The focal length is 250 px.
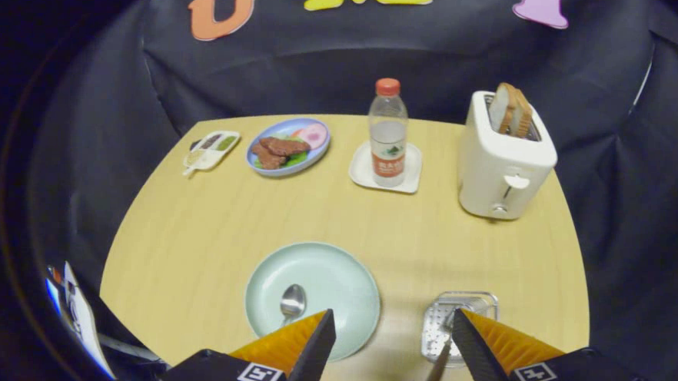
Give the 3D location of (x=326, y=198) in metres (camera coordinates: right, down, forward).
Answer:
(-0.024, 0.017, 0.461)

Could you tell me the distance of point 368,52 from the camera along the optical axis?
1.903 feet

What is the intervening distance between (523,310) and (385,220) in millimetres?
283

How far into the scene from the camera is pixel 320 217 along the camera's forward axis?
432mm

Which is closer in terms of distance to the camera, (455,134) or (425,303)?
(425,303)

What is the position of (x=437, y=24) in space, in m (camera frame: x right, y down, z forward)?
(0.210, -0.498, 0.455)

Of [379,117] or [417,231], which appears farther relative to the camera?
[417,231]

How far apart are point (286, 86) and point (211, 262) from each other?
62.1 centimetres

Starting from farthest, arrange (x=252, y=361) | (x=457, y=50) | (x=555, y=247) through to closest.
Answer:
(x=457, y=50)
(x=555, y=247)
(x=252, y=361)

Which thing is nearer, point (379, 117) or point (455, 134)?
point (379, 117)

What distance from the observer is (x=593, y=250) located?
46.0 centimetres

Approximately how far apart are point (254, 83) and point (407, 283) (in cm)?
80.6

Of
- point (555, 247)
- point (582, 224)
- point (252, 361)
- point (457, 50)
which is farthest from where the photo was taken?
point (582, 224)

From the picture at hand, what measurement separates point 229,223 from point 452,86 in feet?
2.228

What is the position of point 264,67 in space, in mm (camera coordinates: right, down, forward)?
(-268, -452, 679)

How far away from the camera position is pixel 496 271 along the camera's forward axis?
0.298 m

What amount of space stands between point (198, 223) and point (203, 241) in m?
0.058

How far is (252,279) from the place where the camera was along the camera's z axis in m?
0.343

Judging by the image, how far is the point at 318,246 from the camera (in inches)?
14.37

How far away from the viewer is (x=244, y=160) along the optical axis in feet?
1.957

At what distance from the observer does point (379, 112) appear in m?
0.334

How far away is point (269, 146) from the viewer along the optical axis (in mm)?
549

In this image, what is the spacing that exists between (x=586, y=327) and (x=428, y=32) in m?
0.813
